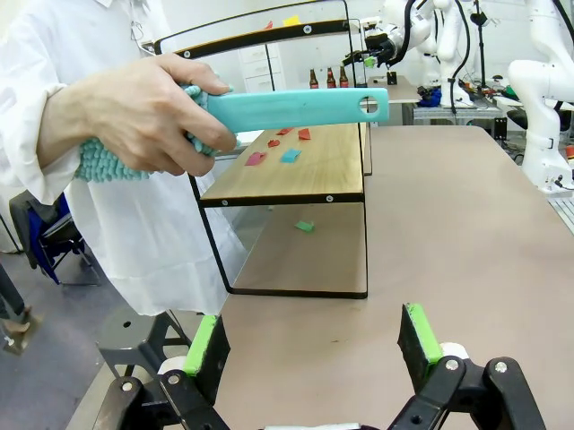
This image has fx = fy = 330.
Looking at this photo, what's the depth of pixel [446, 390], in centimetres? Somewhere near 8 cm.
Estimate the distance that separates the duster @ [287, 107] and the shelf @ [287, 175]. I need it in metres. Estimated: 0.18 m.
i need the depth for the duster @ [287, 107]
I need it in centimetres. Approximately 23 cm.
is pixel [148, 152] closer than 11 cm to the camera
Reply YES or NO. NO
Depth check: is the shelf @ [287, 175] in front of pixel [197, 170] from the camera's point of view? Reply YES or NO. NO
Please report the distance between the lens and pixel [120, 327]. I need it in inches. Close to 42 in.
